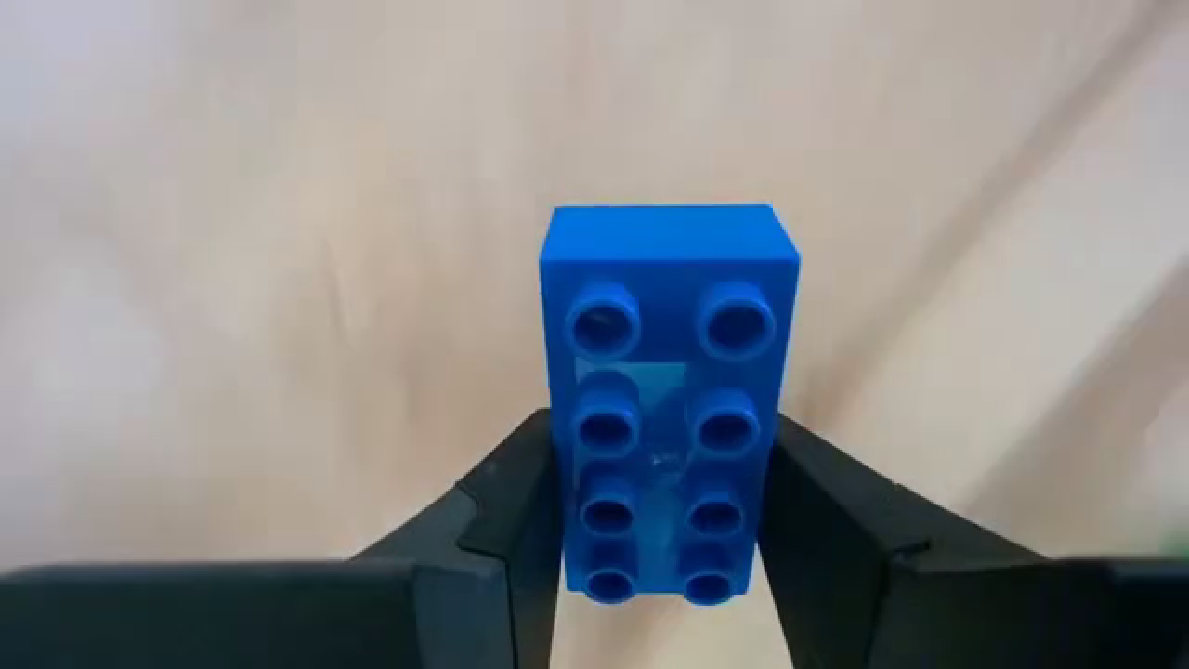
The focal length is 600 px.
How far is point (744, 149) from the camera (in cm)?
14.4
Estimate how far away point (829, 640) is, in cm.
7.2
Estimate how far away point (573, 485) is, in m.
0.090
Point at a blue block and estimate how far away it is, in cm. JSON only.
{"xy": [666, 277], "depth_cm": 7.3}
